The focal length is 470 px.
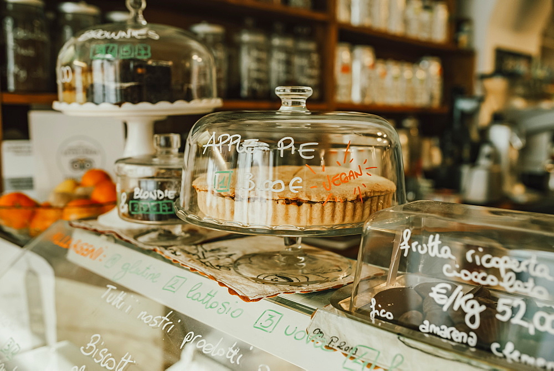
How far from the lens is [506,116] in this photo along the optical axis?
2.85 meters

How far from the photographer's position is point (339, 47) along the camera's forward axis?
2.29 m

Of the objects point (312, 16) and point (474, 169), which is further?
point (474, 169)

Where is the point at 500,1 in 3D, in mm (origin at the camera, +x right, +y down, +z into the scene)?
(1448, -1188, 3043)

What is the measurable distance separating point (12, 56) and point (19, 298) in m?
0.80

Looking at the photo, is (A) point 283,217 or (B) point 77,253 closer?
(A) point 283,217

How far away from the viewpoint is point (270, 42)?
78.4 inches

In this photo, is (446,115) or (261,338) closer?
(261,338)

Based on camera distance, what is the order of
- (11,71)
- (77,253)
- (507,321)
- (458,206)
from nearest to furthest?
(507,321) < (458,206) < (77,253) < (11,71)

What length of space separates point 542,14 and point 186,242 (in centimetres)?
352

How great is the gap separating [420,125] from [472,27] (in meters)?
0.72

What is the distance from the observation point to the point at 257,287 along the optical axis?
0.60 metres

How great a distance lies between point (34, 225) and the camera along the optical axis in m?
1.04

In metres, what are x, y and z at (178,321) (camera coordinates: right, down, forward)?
(-0.13, 0.18, 0.61)

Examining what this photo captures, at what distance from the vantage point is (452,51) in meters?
3.13

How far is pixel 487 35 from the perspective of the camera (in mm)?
3084

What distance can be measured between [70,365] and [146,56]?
570 millimetres

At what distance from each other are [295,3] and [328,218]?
170 cm

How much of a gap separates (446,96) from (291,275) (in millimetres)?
3060

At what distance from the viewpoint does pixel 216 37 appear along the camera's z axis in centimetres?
174

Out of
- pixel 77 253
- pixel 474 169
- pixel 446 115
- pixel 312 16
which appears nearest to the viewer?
pixel 77 253

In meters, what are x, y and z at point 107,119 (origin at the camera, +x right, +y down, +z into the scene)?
(-0.53, -0.21, 1.48)

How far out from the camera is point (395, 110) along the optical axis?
2.66m
